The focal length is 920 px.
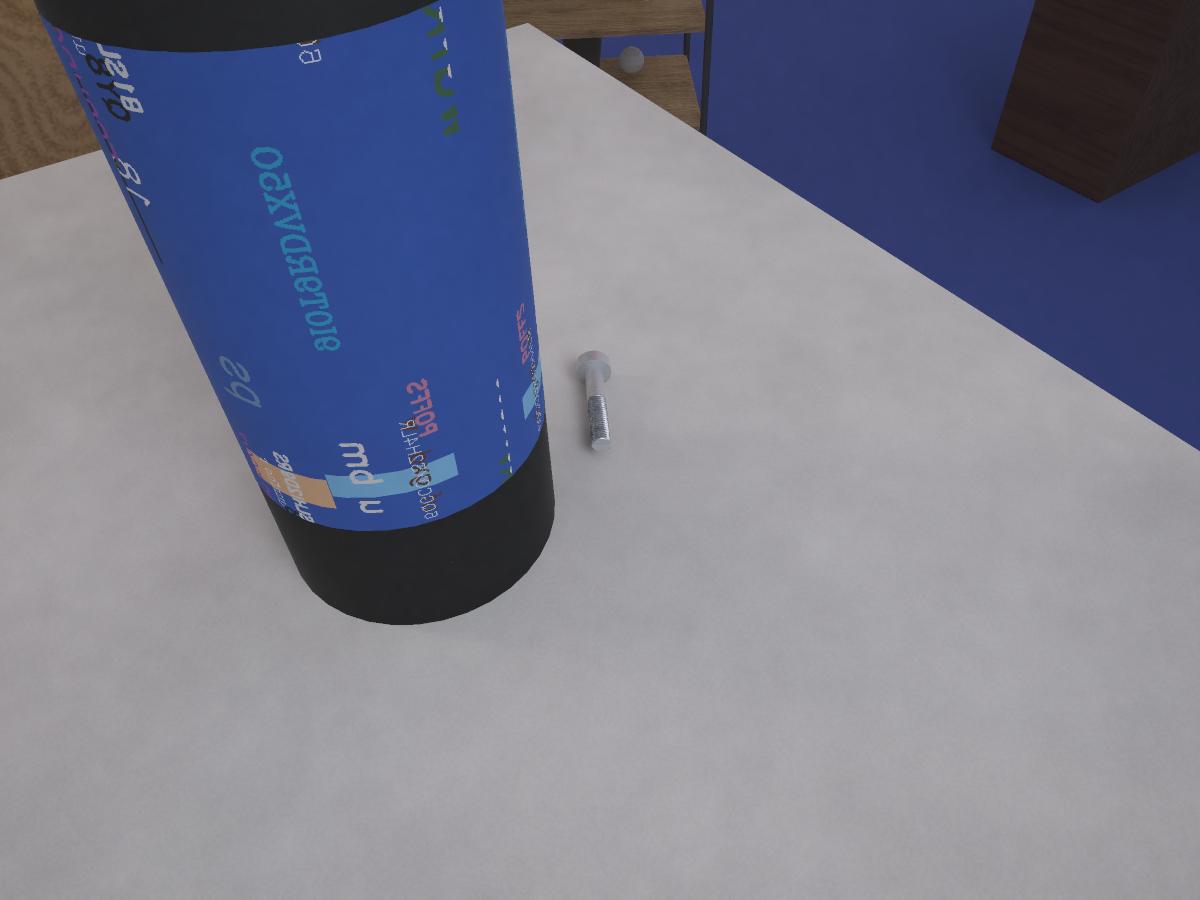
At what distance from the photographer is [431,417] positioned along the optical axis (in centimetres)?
19.0

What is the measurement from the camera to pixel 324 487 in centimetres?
20.0

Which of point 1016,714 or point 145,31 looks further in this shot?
point 1016,714

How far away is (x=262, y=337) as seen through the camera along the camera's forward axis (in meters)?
0.170

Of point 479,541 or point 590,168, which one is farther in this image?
point 590,168

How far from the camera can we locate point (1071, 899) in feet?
0.621

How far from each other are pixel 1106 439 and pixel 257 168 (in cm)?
24.9

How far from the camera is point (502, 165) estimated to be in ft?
0.565

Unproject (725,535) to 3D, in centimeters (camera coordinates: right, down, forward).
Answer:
(3.5, 2.4, 25.6)

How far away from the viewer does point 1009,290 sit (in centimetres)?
165.4

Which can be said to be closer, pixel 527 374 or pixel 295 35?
pixel 295 35

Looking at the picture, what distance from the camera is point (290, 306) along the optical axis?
0.163 m

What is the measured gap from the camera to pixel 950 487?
0.872 feet

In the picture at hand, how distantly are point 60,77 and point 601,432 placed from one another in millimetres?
414

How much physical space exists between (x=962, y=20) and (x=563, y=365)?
102.72 inches

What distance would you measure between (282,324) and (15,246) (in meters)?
0.273

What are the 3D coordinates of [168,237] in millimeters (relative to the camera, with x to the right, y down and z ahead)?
(-75, -37, 160)
